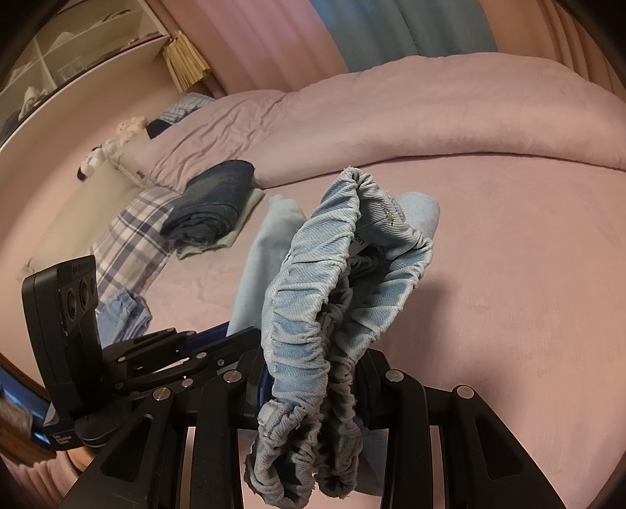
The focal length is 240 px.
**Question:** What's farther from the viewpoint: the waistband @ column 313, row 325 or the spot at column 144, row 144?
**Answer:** The spot at column 144, row 144

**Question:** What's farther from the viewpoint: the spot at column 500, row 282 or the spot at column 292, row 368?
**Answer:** The spot at column 500, row 282

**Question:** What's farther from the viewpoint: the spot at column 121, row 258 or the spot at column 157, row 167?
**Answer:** The spot at column 157, row 167

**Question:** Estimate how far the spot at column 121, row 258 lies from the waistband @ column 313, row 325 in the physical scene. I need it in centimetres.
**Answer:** Around 65.9 centimeters

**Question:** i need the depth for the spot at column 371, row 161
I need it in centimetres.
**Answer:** Around 41.9 centimeters

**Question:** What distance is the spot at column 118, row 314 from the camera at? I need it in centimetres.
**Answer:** Around 40.6 centimeters

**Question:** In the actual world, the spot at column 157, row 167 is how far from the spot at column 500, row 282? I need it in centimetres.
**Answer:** Around 91.5 centimeters

